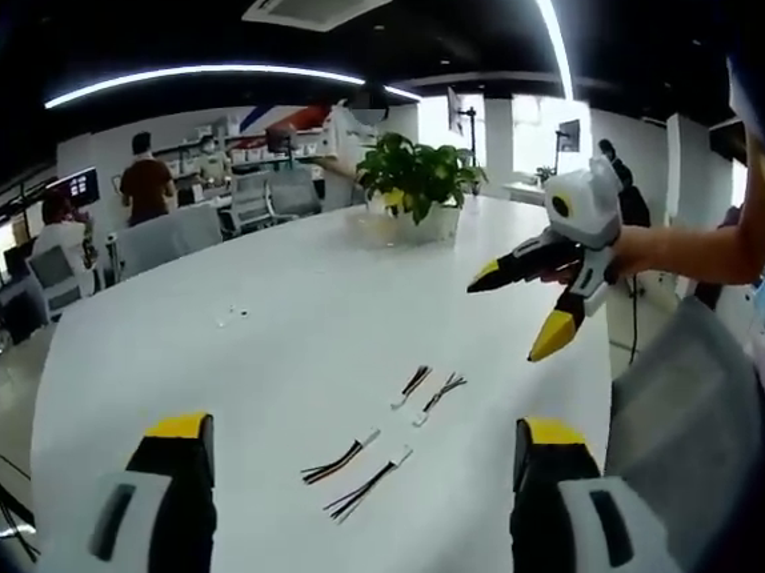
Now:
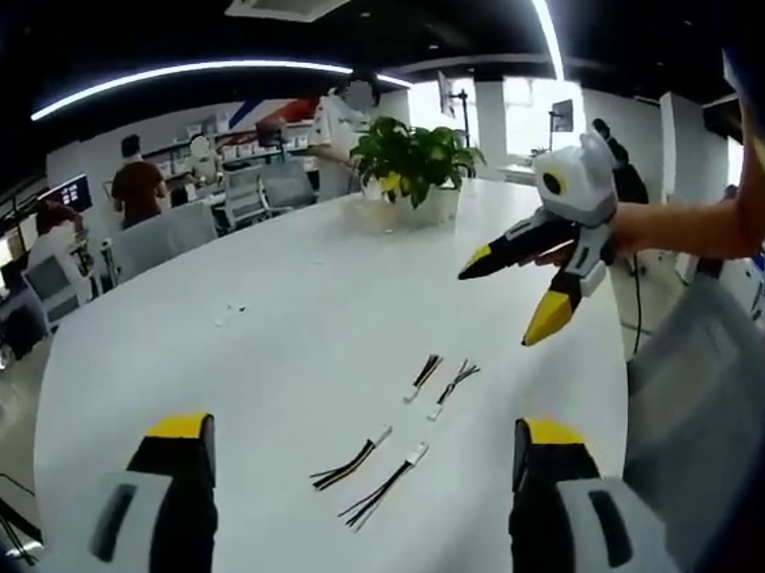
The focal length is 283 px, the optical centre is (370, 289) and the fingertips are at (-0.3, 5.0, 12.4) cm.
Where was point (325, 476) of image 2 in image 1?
[314, 471]
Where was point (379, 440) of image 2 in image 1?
[366, 441]
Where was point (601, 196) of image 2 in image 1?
[607, 219]
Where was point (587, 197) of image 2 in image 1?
[593, 221]
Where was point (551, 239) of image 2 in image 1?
[557, 258]
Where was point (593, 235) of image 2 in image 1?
[598, 257]
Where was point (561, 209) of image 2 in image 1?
[568, 231]
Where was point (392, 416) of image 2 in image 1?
[379, 420]
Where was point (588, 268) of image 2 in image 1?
[592, 289]
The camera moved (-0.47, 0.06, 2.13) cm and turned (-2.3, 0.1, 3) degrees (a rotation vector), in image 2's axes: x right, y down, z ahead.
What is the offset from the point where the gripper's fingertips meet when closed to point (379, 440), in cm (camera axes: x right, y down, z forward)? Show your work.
In image 1: (366, 441)
Lens distortion: too large to triangulate
Estimated depth ≈ 23.4 cm
Right of the camera ≈ 0.8 cm
Down from the camera ≈ 13.9 cm
From the fingertips = (right, down, depth) − fingertips = (0.8, 13.9, 23.4) − (-0.3, 5.0, 12.4) = (1.1, 8.9, 11.0) cm
Between the fingers? no
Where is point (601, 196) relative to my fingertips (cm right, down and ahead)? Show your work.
In image 1: (607, 219)
Lens distortion: too large to triangulate
Estimated depth ≈ 17.1 cm
Right of the camera ≈ 19.9 cm
Down from the camera ≈ -8.0 cm
From the fingertips = (right, down, depth) − fingertips = (19.9, -8.0, 17.1) − (-0.3, 5.0, 12.4) = (20.2, -13.0, 4.7) cm
Between the fingers? no
